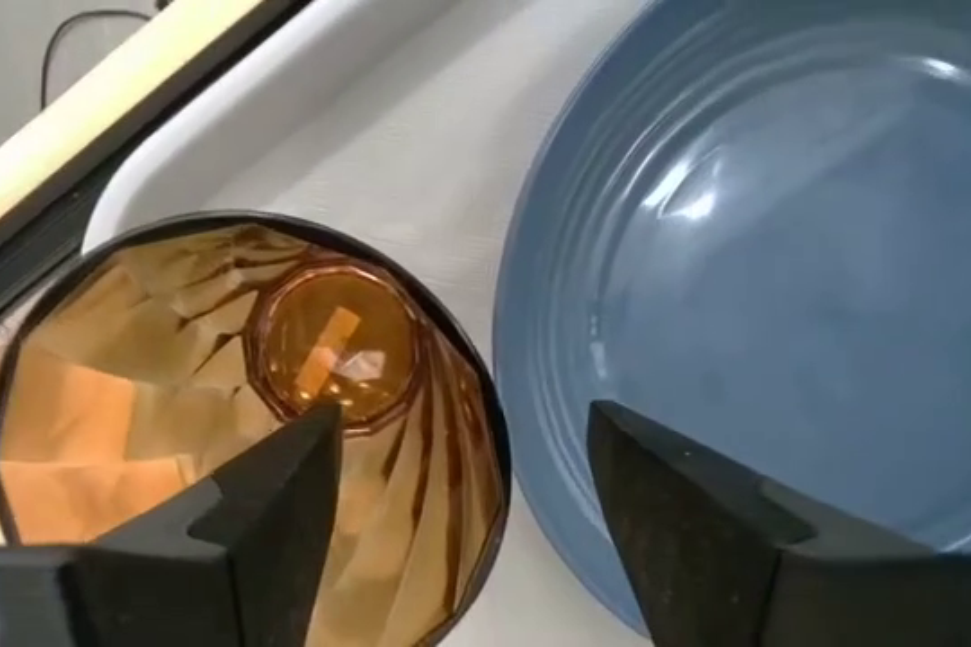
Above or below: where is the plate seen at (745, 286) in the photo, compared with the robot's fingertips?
The plate seen at (745, 286) appears above the robot's fingertips in the photo.
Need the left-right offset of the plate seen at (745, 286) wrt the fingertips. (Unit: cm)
It's 10.4 cm to the right.
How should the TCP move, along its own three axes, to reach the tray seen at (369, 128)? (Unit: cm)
You'd move 2.8 cm to the left, 5.2 cm up and 11.6 cm forward.
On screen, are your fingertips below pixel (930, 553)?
No.
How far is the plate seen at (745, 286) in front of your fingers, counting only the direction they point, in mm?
Around 100 mm forward.
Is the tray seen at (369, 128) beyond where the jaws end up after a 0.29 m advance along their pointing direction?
No
